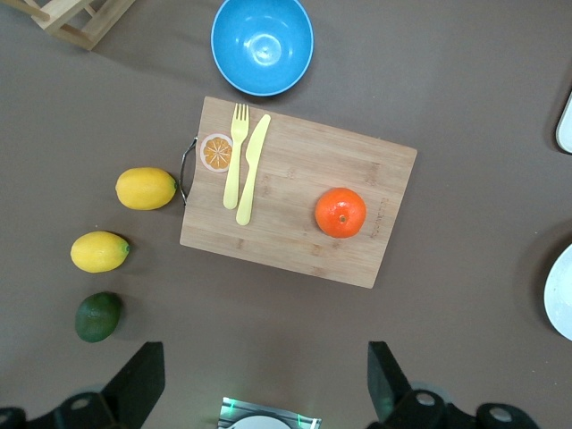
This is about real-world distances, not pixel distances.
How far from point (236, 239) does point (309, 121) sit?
219 millimetres

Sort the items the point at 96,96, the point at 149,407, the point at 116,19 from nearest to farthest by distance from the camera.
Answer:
the point at 149,407 < the point at 116,19 < the point at 96,96

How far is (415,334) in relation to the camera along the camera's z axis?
619 mm

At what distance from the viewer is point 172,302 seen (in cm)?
60.6

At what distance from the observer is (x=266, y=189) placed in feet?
1.780

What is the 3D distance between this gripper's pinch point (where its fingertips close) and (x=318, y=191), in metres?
0.397

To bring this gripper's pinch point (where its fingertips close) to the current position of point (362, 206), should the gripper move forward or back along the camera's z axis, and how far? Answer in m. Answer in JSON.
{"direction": "forward", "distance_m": 0.335}

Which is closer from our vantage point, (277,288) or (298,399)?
(277,288)

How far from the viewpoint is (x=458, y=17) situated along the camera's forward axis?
1.610 ft

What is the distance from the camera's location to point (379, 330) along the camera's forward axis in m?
0.617

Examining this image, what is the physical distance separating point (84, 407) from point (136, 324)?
57.5 cm

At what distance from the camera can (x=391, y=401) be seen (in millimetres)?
115

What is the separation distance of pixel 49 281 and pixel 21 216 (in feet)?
0.390

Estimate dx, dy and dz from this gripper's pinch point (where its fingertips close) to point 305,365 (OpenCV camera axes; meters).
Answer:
(0.040, 0.210, 0.473)

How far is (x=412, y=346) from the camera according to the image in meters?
0.625

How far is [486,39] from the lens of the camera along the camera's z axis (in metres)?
0.498

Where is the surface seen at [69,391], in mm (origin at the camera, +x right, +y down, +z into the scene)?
(-420, 330, 656)

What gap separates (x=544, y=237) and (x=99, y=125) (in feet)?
2.426

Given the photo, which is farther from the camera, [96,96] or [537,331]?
[537,331]

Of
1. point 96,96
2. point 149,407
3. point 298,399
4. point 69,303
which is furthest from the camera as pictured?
point 298,399

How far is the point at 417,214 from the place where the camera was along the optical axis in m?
0.563

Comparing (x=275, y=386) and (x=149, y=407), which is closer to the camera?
(x=149, y=407)

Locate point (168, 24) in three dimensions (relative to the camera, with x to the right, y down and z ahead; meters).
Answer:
(-0.173, -0.279, 0.494)

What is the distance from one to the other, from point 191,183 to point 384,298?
0.379 m

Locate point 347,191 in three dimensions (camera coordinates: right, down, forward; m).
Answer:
(0.085, -0.039, 0.506)

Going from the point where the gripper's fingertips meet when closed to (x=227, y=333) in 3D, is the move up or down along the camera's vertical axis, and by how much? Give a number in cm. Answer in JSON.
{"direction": "down", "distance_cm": 14.5}

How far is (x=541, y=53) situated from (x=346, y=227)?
38.2 cm
